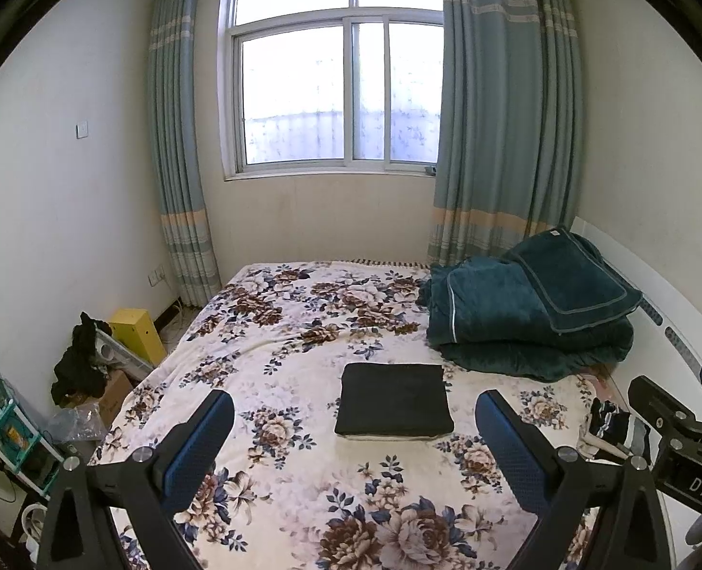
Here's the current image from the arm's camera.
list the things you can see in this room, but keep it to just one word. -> bedding
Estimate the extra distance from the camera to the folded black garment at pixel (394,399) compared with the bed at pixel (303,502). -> 17.7 centimeters.
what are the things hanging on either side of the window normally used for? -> they're curtains, used to block out light and give some privacy.
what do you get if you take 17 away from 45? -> it's 28
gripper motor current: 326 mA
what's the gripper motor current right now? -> the gripper motor current is 326 mA.
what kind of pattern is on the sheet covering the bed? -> large flowers and leaves
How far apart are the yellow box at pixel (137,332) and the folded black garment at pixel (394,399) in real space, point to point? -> 118.1 centimeters.
